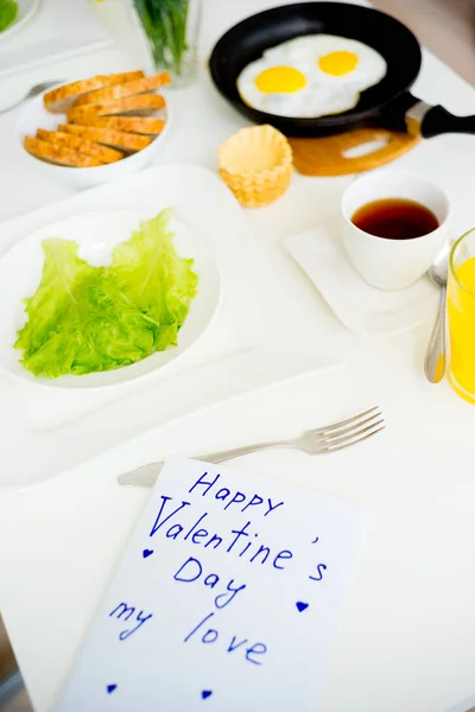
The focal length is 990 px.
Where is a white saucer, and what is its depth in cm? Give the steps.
Position in the image: (356, 290)
Edge pixels: (284, 240), (417, 325)
Size in the image = √((417 − 284)² + (325 − 240)²) = 158 px
Real size ≈ 12.2 cm
Distance from the camera = focal length × real size / size in the image = 990 × 12.2 / 158 = 76.4 cm
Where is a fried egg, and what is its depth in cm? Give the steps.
Position in the image: (311, 76)
Edge pixels: (238, 89), (385, 63)
Size in the image = √((385 − 238)² + (89 − 63)²) = 149 px
Real size ≈ 14.1 cm
Distance from the camera = focal length × real size / size in the image = 990 × 14.1 / 149 = 93.7 cm
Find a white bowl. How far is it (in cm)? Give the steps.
Position in the image: (82, 176)
Edge pixels: (17, 129), (146, 164)
Size in the image = √((146 − 17)² + (164 − 129)²) = 134 px
Real size ≈ 11.7 cm
Distance from the camera = focal length × real size / size in the image = 990 × 11.7 / 134 = 86.4 cm
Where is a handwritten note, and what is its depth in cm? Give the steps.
Position in the image: (219, 599)
Edge pixels: (55, 711), (342, 500)
Size in the image = √((342 − 55)² + (711 − 500)²) = 356 px
Real size ≈ 22.7 cm
Distance from the camera = focal length × real size / size in the image = 990 × 22.7 / 356 = 63.1 cm
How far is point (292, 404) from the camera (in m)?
0.715
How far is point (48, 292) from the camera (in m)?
0.768
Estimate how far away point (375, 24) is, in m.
0.962
